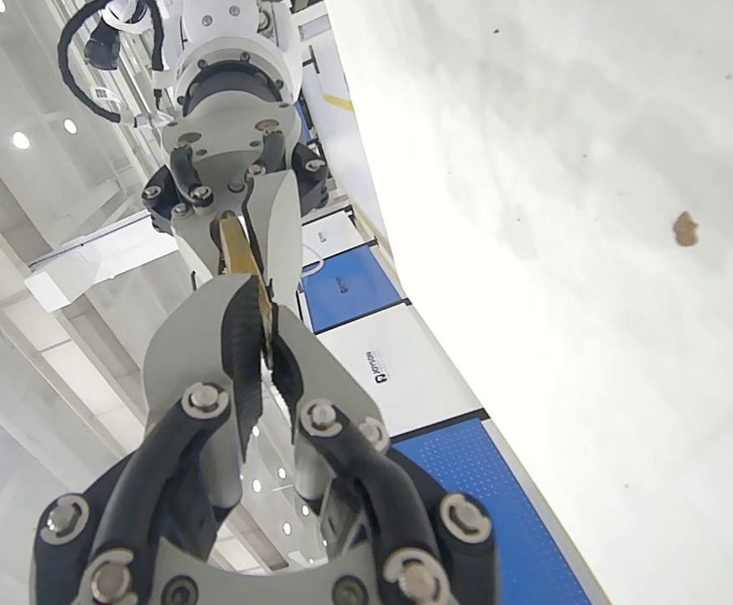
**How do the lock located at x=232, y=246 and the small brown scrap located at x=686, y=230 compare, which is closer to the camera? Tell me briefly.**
That would be the lock.

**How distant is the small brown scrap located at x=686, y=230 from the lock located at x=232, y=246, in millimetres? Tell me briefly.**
About 173 mm apart.

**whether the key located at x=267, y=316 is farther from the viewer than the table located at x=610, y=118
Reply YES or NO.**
NO

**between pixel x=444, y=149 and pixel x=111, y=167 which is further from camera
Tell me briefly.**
Pixel x=111, y=167.

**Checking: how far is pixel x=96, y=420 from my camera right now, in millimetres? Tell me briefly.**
It's about 4081 mm away.

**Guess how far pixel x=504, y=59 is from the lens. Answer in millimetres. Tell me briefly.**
It's 243 mm away.

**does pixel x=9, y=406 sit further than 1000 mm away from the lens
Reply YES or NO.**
YES

